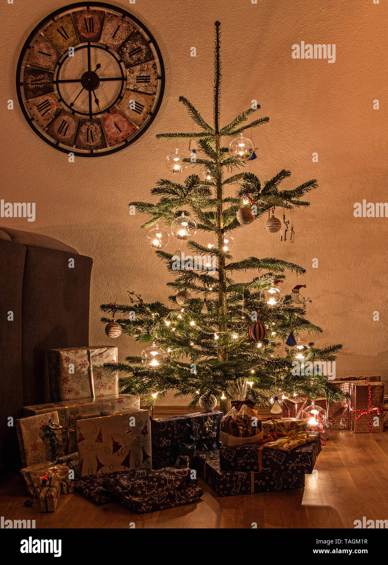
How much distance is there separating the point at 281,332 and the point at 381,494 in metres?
0.96

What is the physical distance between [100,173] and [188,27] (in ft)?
4.09

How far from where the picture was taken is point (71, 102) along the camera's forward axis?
350 centimetres

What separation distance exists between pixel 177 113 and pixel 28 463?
2.55 m

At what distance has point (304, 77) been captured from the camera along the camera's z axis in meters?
3.44

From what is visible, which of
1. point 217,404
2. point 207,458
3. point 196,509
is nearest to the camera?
point 196,509

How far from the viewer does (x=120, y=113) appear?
137 inches

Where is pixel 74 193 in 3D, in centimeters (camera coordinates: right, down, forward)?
(-91, -67, 354)

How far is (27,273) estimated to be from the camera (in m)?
2.55

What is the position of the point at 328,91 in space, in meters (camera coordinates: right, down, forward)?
(0.99, -1.40, 3.43)

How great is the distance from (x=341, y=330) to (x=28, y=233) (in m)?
2.30

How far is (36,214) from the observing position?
3551mm

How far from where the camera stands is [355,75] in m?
3.42

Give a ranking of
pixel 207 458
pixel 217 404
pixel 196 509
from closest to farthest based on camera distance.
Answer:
pixel 196 509
pixel 207 458
pixel 217 404

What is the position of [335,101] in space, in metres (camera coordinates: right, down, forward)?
(1.04, -1.33, 3.44)

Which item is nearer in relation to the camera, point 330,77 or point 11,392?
point 11,392

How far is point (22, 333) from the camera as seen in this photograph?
8.34 ft

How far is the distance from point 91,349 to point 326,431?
1.51m

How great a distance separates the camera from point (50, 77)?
11.4 feet

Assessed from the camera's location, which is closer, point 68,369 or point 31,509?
point 31,509

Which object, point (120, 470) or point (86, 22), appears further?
point (86, 22)

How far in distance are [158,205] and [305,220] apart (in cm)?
139

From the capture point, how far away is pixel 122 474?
2.20 metres
